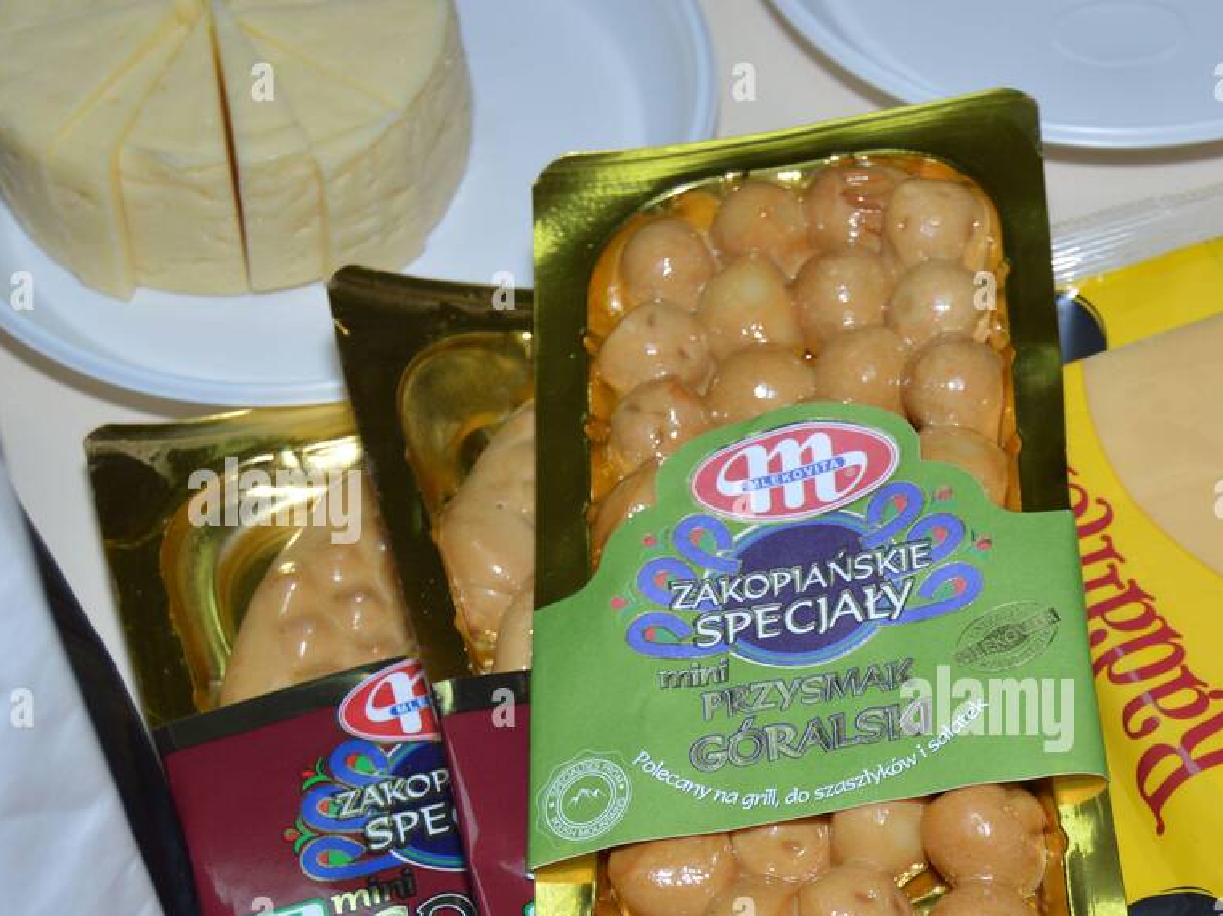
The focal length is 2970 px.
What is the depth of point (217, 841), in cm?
60.9
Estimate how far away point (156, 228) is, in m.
0.701
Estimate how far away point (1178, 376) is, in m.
0.634
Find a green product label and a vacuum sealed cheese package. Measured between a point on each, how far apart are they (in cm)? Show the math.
Green product label: at (806, 640), depth ≈ 54.2 cm
Vacuum sealed cheese package: at (814, 717), depth ≈ 53.6 cm
Difference across the image ≈ 1.4 cm
Depth difference = 54.2 − 53.6 = 0.6 cm
Total distance = √(difference across the image² + depth difference²) = √(1.4² + 0.6²) = 1.5 cm
